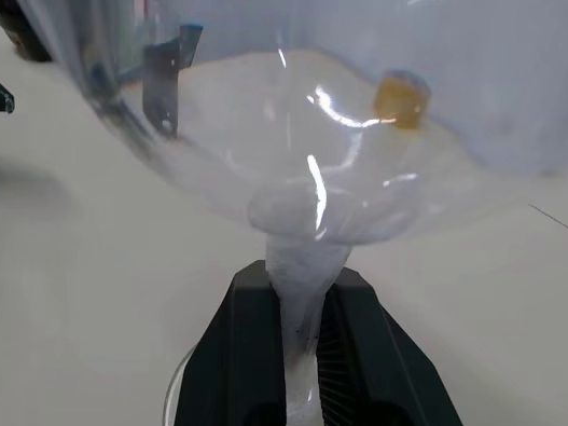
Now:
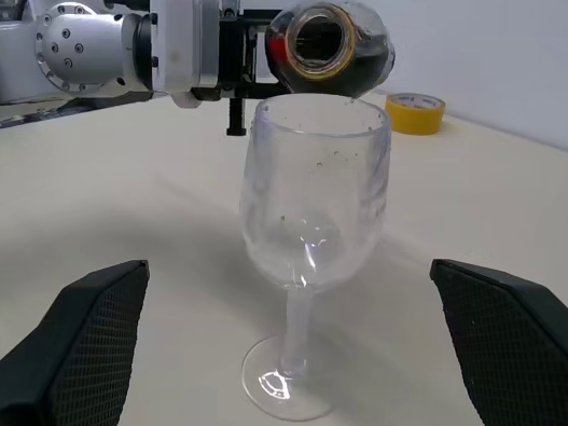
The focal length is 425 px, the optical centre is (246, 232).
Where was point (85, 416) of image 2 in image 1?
on the gripper
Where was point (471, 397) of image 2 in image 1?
on the gripper
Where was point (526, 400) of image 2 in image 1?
on the gripper
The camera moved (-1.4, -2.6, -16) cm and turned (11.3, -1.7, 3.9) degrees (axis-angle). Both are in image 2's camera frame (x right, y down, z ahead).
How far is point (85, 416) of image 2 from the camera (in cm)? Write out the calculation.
In image 1: it moves with the camera, so can't triangulate
Depth by eye ≈ 6.7 cm
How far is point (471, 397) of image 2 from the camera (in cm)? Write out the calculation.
In image 1: it moves with the camera, so can't triangulate
Depth by eye ≈ 8.6 cm
